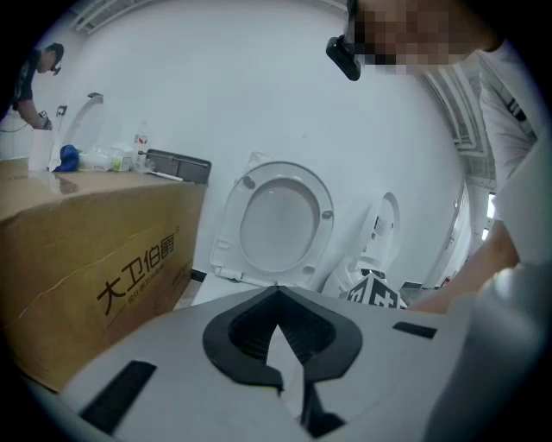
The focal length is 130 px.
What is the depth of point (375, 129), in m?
0.635
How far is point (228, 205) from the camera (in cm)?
36.5
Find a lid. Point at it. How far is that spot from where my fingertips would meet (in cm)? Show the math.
Where the fingertips would meet: pixel (284, 281), depth: about 11.0 cm
Lid: pixel (274, 232), depth: about 41.4 cm
Forward = object depth - fingertip depth = 41.4 - 11.0 = 30.4 cm
Right of the fingertips: about -1.1 cm
Down from the fingertips: about -1.7 cm
Total distance = sqrt(forward^2 + right^2 + down^2) = sqrt(30.4^2 + (-1.1)^2 + (-1.7)^2) = 30.5 cm
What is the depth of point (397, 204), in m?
0.712
